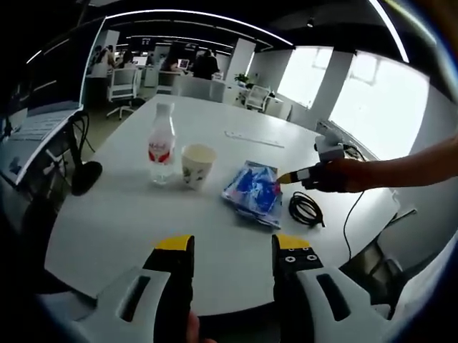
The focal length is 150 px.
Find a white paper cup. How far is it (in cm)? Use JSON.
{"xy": [197, 165], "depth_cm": 28.0}
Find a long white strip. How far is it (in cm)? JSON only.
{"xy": [254, 139], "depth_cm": 65.1}
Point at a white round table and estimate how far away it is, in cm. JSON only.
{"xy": [129, 221], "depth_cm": 20.9}
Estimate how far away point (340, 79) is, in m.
2.029
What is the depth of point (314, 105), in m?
2.763
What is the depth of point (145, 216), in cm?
23.1
